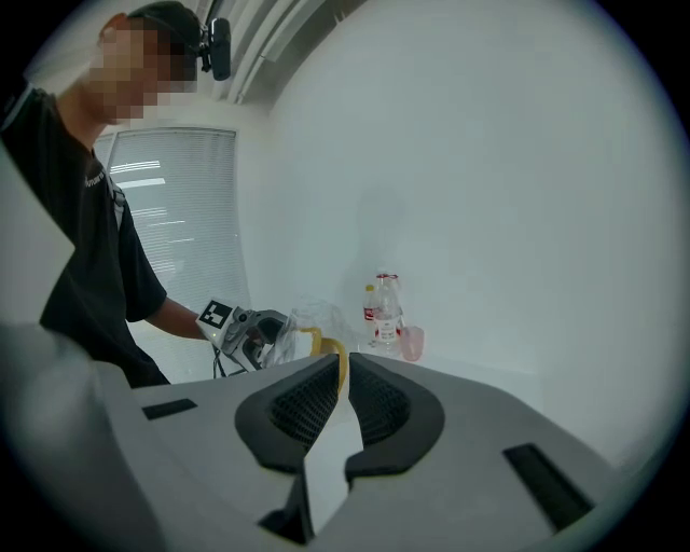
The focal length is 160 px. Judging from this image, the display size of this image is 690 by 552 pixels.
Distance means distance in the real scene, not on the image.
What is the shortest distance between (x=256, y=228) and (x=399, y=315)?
127.1 centimetres

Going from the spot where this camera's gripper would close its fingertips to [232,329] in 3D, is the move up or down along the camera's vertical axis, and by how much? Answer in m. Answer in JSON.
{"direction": "down", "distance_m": 0.058}

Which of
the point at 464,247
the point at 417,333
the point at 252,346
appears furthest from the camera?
the point at 417,333

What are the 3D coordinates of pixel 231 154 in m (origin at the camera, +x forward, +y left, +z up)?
(1.117, 1.022, 1.092)

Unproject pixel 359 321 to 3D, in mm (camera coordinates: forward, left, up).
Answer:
(702, -74, -214)

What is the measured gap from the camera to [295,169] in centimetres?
84.4

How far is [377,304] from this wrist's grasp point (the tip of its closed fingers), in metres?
0.49

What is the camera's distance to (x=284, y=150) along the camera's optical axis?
900mm

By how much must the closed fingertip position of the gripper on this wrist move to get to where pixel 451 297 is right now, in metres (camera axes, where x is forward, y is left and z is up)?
(0.310, -0.320, -0.015)

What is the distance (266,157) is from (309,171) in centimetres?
63.5

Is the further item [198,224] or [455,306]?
[198,224]

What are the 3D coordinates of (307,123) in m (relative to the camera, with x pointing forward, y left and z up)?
(0.741, 0.205, 0.882)

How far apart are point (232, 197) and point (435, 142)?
1490 millimetres

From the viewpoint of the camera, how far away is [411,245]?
0.48m

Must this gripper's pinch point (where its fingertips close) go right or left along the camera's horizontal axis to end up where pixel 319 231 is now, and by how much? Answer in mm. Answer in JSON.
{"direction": "left", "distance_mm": 108}

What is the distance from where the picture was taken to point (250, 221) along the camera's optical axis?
1250 millimetres

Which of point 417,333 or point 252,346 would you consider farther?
point 417,333

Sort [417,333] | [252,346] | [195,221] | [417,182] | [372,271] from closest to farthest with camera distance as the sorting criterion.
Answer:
1. [252,346]
2. [417,182]
3. [417,333]
4. [372,271]
5. [195,221]

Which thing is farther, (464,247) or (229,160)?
(229,160)

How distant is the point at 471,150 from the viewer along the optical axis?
0.30 meters

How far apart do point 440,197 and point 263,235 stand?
1.23 meters

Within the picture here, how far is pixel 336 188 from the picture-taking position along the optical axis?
2.192 feet

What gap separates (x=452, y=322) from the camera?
1.382 feet

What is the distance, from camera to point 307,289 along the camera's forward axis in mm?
913

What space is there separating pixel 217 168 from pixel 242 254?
2.685ft

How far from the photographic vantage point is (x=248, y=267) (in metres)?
1.25

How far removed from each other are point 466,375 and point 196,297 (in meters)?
1.66
